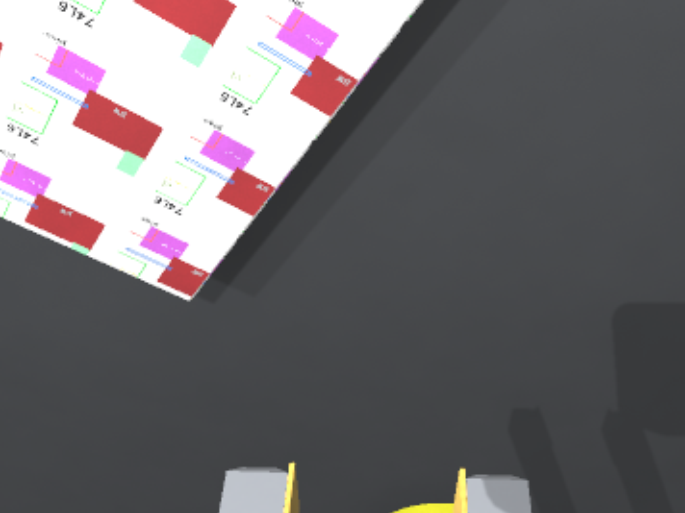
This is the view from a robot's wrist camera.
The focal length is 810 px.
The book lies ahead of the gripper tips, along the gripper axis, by 16.5 cm.
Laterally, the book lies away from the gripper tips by 8.4 cm left.
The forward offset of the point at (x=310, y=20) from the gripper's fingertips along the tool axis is 16.5 cm.
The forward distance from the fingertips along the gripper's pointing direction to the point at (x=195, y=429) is 18.8 cm.
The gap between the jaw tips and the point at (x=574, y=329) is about 26.6 cm.
